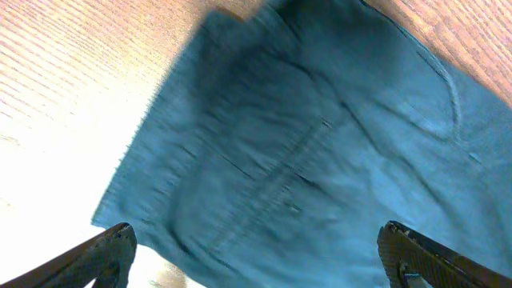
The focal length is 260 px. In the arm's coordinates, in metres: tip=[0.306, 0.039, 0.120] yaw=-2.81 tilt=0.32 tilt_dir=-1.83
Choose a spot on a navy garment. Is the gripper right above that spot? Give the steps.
Navy garment: pixel (318, 134)
Where the gripper would land: (228, 154)
Error right in the picture ~ 0.080 m
Error up in the picture ~ 0.016 m
Picture right, in the arm's axes = (cos(yaw), sin(yaw)) = (cos(-2.81), sin(-2.81)) = (-0.946, -0.326)
Picture up, in the arm's axes = (-sin(yaw), cos(yaw)) = (0.326, -0.946)
Move = error right * picture right + error up * picture up = 0.080 * (-0.946, -0.326) + 0.016 * (0.326, -0.946) = (-0.070, -0.041) m
Target = tip + move = (0.306, 0.039) + (-0.070, -0.041) = (0.236, -0.002) m
Distance to move = sqrt((-0.070)**2 + (-0.041)**2) = 0.081 m
Lined up (within 0.02 m)? 0.081 >= 0.02, so no
